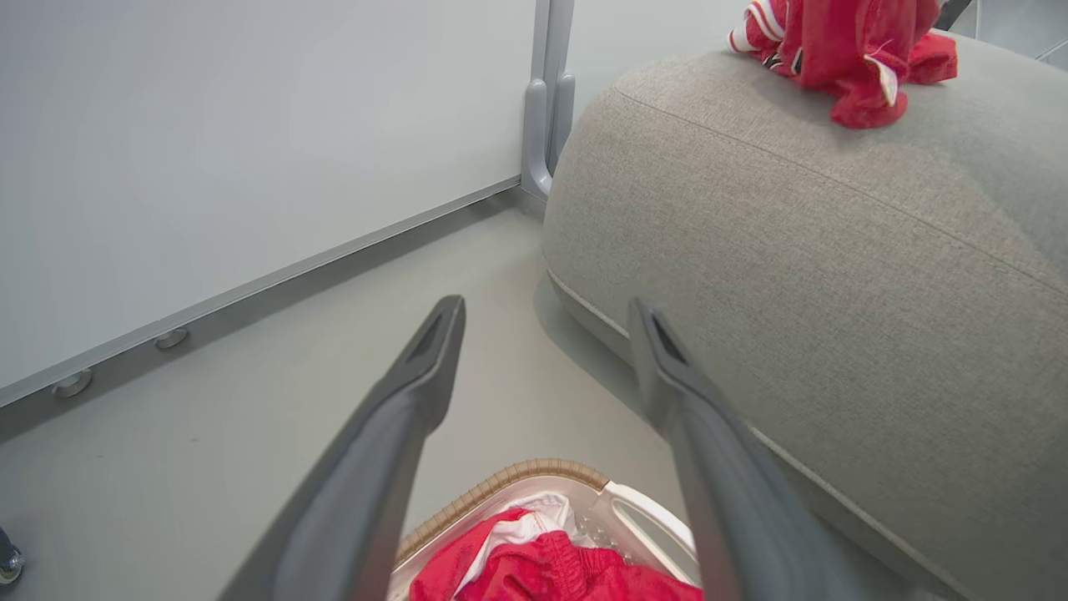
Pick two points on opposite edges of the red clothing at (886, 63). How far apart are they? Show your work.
Real span ≈ 16.2 cm
Edge pixels: (763, 63), (956, 63)
Span in the image = 956 − 763 = 193 px
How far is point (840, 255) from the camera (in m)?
0.261
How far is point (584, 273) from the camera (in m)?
0.430
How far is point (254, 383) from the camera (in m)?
0.459
